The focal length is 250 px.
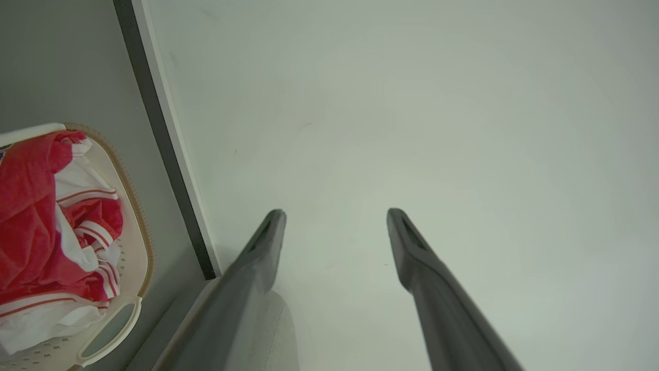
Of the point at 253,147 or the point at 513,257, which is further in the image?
the point at 513,257

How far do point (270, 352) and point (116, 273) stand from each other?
359mm

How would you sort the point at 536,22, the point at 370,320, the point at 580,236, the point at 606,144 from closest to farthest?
the point at 536,22 → the point at 606,144 → the point at 580,236 → the point at 370,320

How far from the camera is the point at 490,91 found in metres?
0.490

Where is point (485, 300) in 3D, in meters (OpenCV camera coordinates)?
(0.491, 0.332, 0.782)

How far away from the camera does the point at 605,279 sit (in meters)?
0.675

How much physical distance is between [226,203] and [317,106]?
375 mm

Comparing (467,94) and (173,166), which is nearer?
(467,94)

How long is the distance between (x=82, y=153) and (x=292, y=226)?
1.578 ft

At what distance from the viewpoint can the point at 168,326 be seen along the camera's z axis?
23.36 inches

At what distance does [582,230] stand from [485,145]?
36.4 cm

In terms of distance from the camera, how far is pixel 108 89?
1.573 feet

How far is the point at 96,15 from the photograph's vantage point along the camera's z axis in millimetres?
434

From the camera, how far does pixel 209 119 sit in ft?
1.892

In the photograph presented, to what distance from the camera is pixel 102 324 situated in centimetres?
36.4

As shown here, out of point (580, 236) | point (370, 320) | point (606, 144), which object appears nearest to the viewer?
point (606, 144)

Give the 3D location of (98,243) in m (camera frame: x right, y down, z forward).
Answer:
(-0.342, 0.071, 0.358)

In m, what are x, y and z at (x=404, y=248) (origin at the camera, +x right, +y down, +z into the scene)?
(0.025, 0.017, 0.083)

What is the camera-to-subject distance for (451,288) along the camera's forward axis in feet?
0.221

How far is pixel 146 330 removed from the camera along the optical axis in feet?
2.025

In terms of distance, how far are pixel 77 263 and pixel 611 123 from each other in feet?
3.076

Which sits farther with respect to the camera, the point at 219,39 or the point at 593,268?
the point at 593,268

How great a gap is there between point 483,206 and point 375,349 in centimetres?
72.8
